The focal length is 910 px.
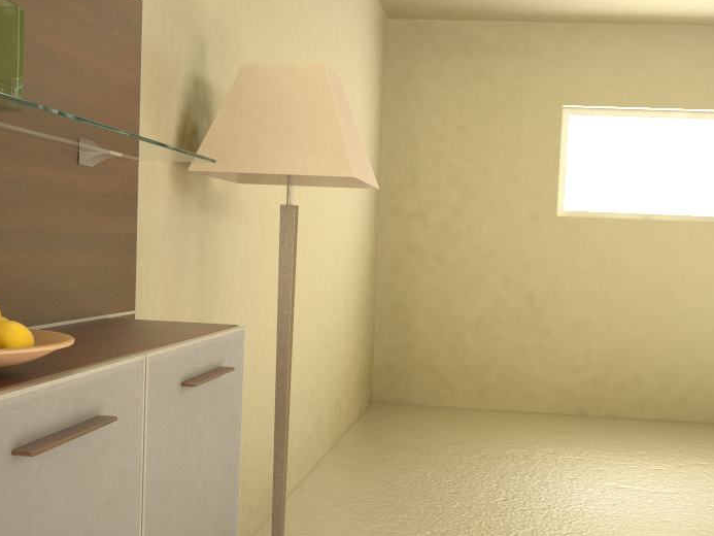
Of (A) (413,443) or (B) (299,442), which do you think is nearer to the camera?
(B) (299,442)

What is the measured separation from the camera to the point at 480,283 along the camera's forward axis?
23.1 feet

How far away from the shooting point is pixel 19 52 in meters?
1.48

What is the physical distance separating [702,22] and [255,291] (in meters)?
4.56

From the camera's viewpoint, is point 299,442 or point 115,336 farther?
point 299,442

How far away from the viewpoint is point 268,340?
398cm

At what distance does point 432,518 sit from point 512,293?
123 inches

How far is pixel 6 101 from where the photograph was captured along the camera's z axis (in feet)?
4.46

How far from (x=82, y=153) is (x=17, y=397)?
3.30ft

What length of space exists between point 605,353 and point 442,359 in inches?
49.6

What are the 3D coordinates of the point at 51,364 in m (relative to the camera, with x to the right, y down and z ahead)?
(-0.47, 0.15, 1.45)

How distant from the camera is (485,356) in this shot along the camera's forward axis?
23.1ft

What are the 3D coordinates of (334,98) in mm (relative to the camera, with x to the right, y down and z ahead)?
(-65, -502, 2749)

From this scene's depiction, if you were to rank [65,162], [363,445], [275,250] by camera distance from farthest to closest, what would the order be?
[363,445] > [275,250] > [65,162]

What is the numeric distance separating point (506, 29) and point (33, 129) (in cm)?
577

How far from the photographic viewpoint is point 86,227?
7.09ft

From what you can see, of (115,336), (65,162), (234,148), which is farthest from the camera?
(234,148)

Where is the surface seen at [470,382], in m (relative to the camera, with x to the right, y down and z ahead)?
(0.89, 0.90, 7.08)

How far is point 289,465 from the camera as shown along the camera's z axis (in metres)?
4.46

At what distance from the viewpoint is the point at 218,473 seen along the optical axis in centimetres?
208

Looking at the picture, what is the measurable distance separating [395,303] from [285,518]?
3233 millimetres

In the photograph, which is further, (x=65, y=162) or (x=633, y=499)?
(x=633, y=499)

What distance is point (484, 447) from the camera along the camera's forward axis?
5.71 meters
